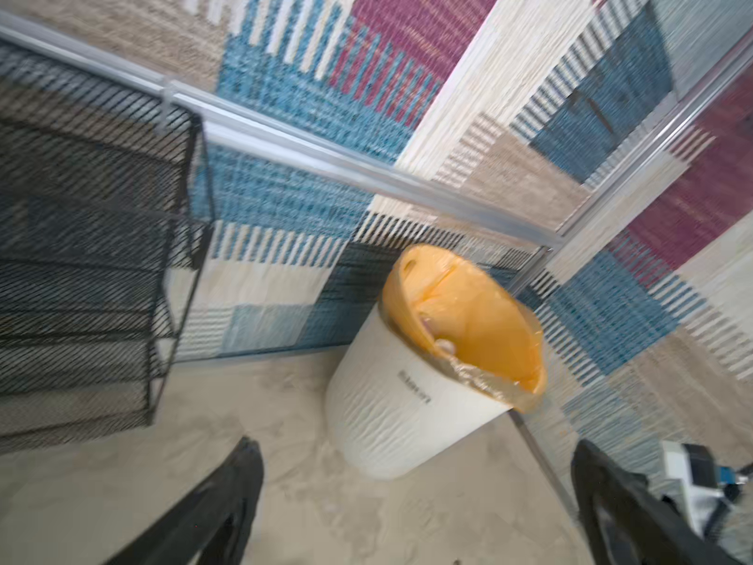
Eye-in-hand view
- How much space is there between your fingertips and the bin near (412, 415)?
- Close to 0.344 metres.
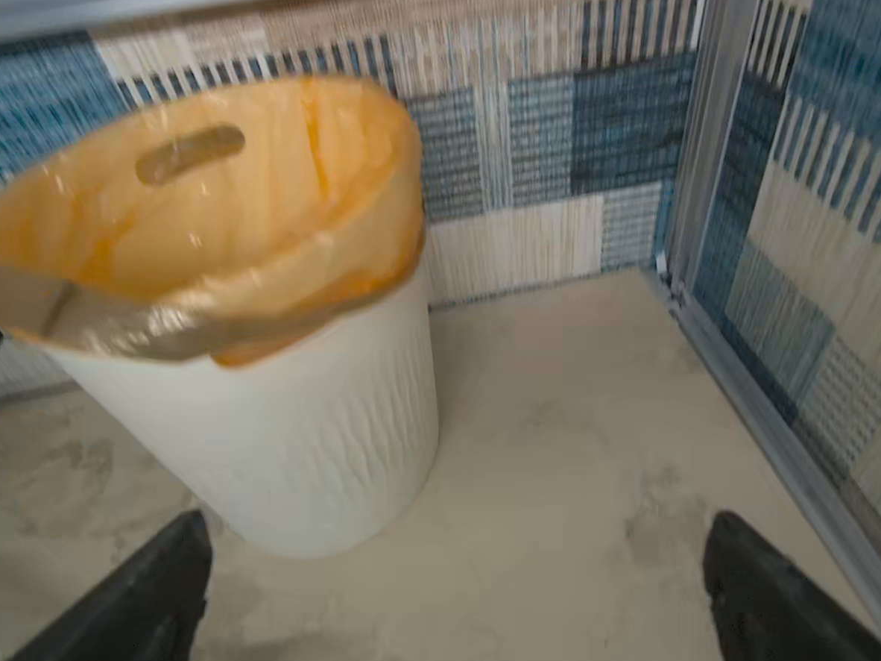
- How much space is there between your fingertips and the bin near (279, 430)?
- Close to 0.238 metres.
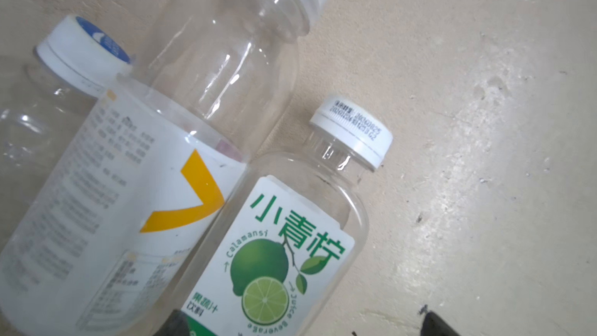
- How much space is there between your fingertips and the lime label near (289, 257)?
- Close to 0.032 metres.
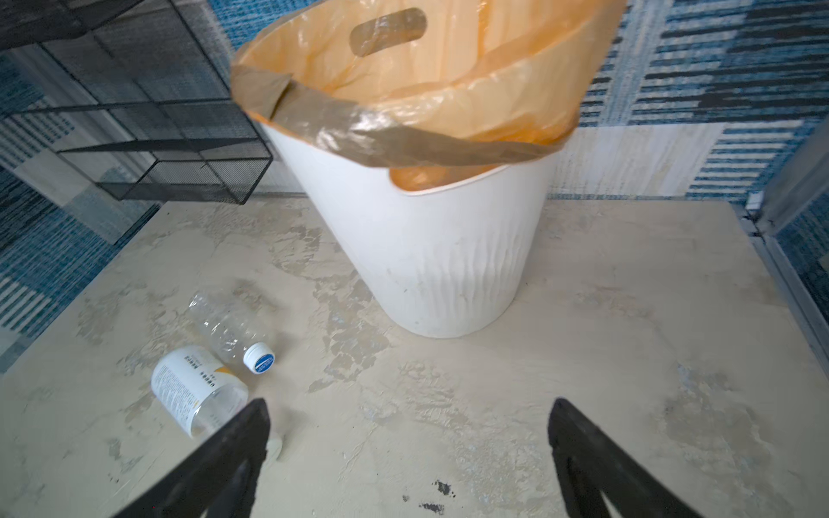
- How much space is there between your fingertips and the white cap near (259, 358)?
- Close to 0.340 metres.
